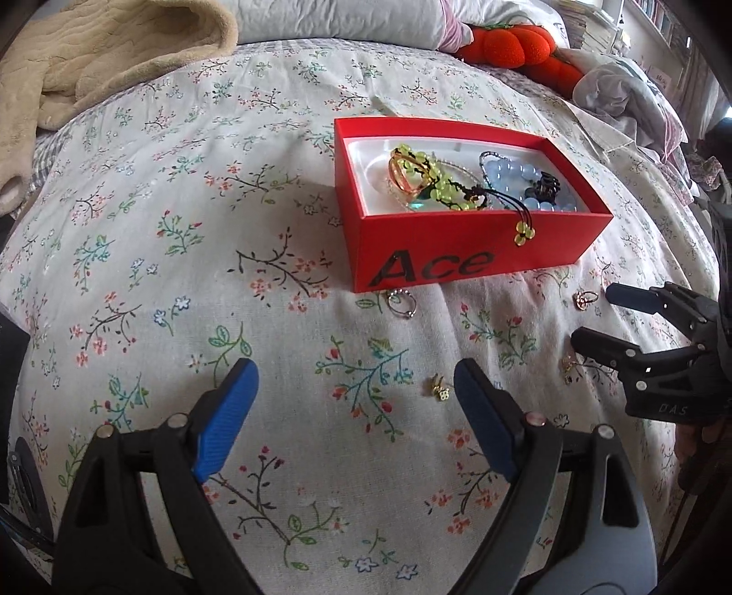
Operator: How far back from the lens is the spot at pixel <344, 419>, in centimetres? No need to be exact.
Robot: 11 cm.
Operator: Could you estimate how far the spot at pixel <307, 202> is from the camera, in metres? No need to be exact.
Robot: 0.18 m.
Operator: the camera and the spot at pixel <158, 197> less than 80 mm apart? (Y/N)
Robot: N.
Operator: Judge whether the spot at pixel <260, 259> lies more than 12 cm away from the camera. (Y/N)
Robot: Y.
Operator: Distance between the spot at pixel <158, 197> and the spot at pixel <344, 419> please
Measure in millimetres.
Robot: 204 mm.
